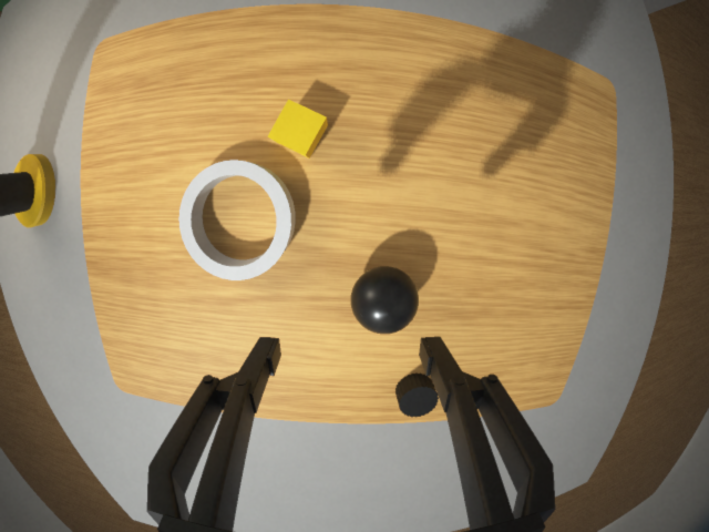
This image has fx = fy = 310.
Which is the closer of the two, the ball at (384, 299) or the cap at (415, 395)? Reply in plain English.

Looks like the ball.

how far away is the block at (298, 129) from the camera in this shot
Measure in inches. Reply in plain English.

Looks like 8.4 inches.

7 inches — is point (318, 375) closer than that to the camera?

no

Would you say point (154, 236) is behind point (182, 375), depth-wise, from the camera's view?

no

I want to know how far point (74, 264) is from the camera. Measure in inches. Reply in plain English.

Its depth is about 10.2 inches.

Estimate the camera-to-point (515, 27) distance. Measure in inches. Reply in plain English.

8.6 inches.

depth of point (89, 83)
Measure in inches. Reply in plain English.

8.2 inches or so.

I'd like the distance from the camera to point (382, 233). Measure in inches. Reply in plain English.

Roughly 10.6 inches from the viewpoint.

